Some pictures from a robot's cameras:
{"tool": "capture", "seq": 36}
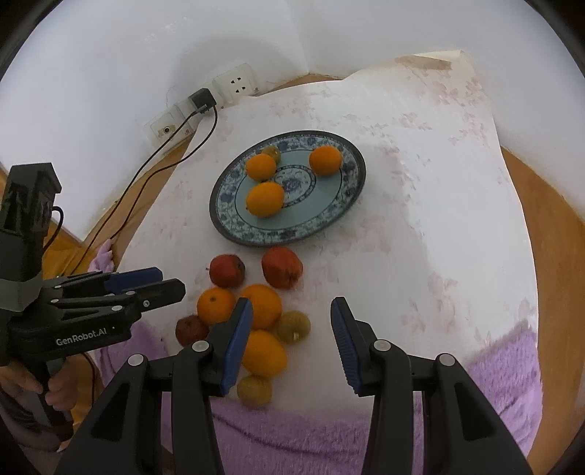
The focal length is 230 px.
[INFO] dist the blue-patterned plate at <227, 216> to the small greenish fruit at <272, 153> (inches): 3.7
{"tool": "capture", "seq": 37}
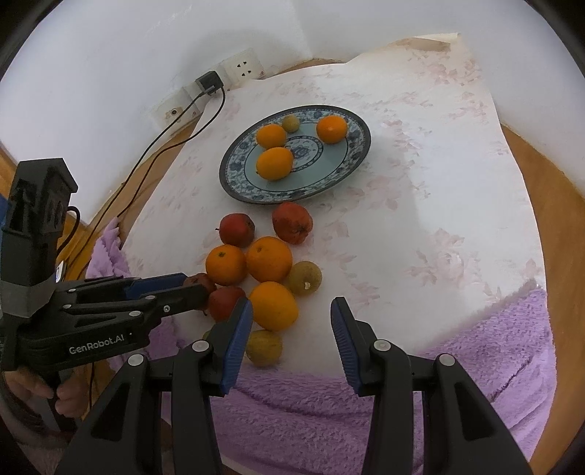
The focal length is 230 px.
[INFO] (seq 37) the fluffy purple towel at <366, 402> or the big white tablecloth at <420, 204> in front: fluffy purple towel
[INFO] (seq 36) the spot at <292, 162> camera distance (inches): 10.3
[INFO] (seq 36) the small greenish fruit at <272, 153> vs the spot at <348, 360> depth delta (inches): 7.0
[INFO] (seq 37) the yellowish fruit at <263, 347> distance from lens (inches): 5.3
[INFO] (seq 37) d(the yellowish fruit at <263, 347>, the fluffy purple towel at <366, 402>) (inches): 2.9
